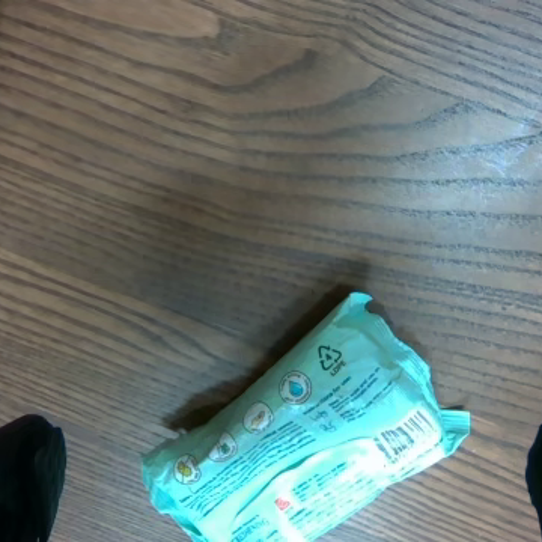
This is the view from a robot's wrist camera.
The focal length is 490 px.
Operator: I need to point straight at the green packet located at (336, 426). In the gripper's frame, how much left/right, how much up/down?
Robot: 1.9 cm right; 6.8 cm down
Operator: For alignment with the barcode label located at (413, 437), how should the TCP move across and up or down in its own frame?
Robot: 5.0 cm right; 7.4 cm down
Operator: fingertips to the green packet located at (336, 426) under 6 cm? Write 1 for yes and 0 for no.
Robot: 0
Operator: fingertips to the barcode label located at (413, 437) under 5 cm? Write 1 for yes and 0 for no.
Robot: 0
